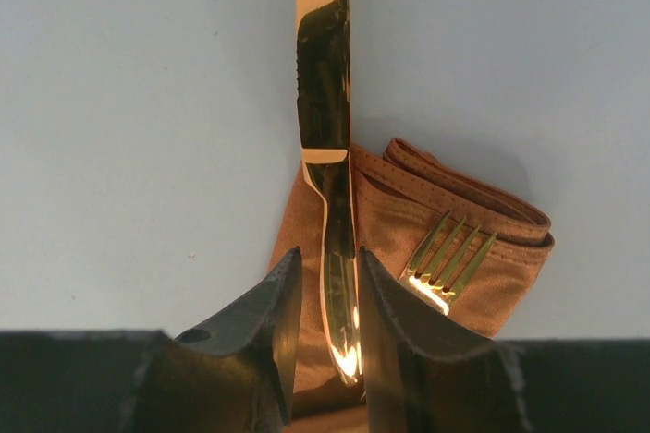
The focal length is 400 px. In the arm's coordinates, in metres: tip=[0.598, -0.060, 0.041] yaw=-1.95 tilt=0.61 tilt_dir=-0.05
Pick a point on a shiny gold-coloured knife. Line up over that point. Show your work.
Shiny gold-coloured knife: at (320, 24)
Spot straight below the gripper: (332, 251)
Offset right in the picture ~ -0.004 m
Offset up in the picture ~ 0.080 m
Picture right, in the arm's axes = (cos(yaw), sin(yaw)) = (cos(-1.95), sin(-1.95)) = (-0.370, -0.929)
Picture up, in the arm's axes = (-sin(yaw), cos(yaw)) = (0.929, -0.370)
Move = offset right * picture right + offset up * picture up = -0.004 * (-0.370, -0.929) + 0.080 * (0.929, -0.370) = (0.076, -0.026) m
Goal = tip + move = (0.598, -0.060) + (0.076, -0.026) = (0.674, -0.086) m
Distance to move = sqrt(0.076**2 + (-0.026)**2) = 0.080 m
Lined up before moving (within 0.02 m)? 0.080 >= 0.02, so no
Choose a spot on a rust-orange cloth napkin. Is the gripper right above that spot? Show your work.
Rust-orange cloth napkin: at (410, 188)
Spot straight below the gripper: (332, 251)
Offset right in the picture ~ 0.027 m
Offset up in the picture ~ 0.026 m
Picture right, in the arm's axes = (cos(yaw), sin(yaw)) = (cos(-1.95), sin(-1.95)) = (-0.370, -0.929)
Picture up, in the arm's axes = (-sin(yaw), cos(yaw)) = (0.929, -0.370)
Move = offset right * picture right + offset up * picture up = 0.027 * (-0.370, -0.929) + 0.026 * (0.929, -0.370) = (0.014, -0.035) m
Goal = tip + move = (0.598, -0.060) + (0.014, -0.035) = (0.612, -0.095) m
Distance to move = sqrt(0.014**2 + (-0.035)**2) = 0.038 m
Lined up (within 0.02 m)? 0.038 >= 0.02, so no
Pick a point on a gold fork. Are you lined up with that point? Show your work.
Gold fork: at (426, 281)
Spot straight below the gripper: (332, 251)
Offset right in the picture ~ 0.036 m
Offset up in the picture ~ -0.012 m
Picture right, in the arm's axes = (cos(yaw), sin(yaw)) = (cos(-1.95), sin(-1.95)) = (-0.370, -0.929)
Picture up, in the arm's axes = (-sin(yaw), cos(yaw)) = (0.929, -0.370)
Move = offset right * picture right + offset up * picture up = 0.036 * (-0.370, -0.929) + (-0.012) * (0.929, -0.370) = (-0.024, -0.029) m
Goal = tip + move = (0.598, -0.060) + (-0.024, -0.029) = (0.574, -0.089) m
Distance to move = sqrt((-0.024)**2 + (-0.029)**2) = 0.038 m
Lined up (within 0.02 m)? 0.038 >= 0.02, so no
